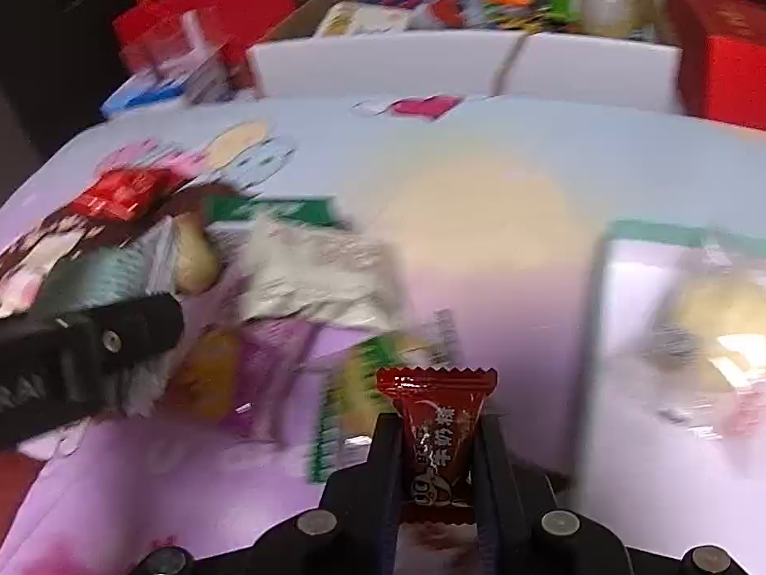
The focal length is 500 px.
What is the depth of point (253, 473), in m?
0.204
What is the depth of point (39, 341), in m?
0.068
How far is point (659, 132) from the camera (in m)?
0.334
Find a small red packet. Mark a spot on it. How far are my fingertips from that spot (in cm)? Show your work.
Where the fingertips would meet: pixel (434, 434), depth ≈ 12.9 cm
Small red packet: pixel (437, 404), depth ≈ 11.4 cm
Forward = object depth − fingertip depth = 11.4 − 12.9 = -1.5 cm
Right of the fingertips ≈ 0.1 cm
Down from the fingertips ≈ -1.2 cm
Straight-line distance = √(forward² + right² + down²) = √((-1.5)² + 0.1² + (-1.2)²) = 1.9 cm
